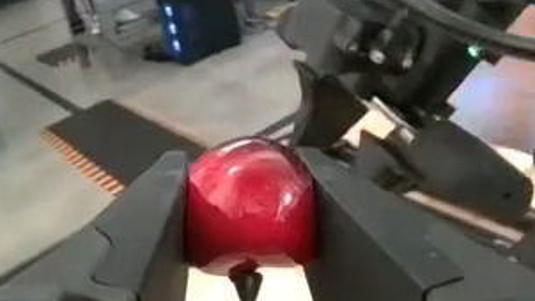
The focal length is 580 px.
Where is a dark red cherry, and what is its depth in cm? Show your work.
Position in the image: (247, 202)
Opposite edges: (250, 137), (250, 273)
Apparent size = 273 - 137 = 136 px
Real size ≈ 2.2 cm
Depth = focal length × real size / apparent size = 580 × 2.2 / 136 = 9.4 cm
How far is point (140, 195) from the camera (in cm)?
8.5
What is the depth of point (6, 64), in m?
4.570
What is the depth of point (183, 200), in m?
0.087
